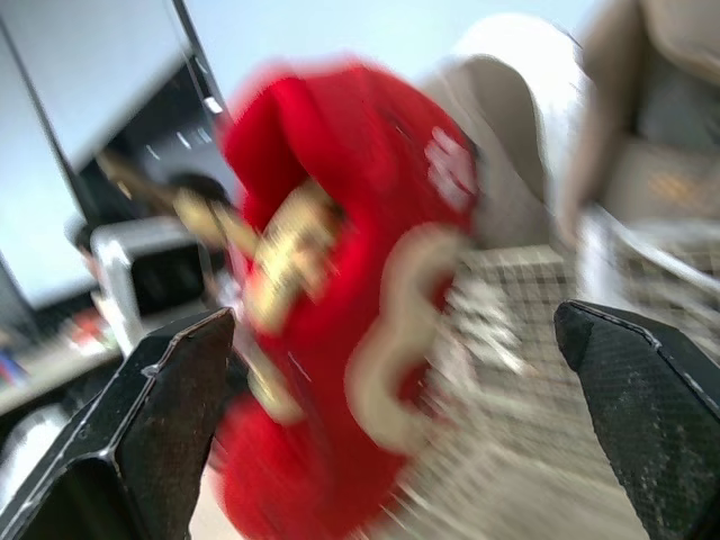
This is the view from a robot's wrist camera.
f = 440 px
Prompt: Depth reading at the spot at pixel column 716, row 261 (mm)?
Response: 161mm.

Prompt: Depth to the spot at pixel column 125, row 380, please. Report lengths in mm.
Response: It's roughly 66mm from the lens.

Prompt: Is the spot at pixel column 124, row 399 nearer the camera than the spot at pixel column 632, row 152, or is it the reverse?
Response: That would be the spot at pixel column 124, row 399.

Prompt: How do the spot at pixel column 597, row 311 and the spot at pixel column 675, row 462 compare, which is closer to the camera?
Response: The spot at pixel column 675, row 462 is the nearer one.

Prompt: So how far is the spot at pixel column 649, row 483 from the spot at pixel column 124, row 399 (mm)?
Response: roughly 83mm

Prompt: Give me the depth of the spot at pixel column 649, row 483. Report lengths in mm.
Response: It's roughly 70mm from the lens.

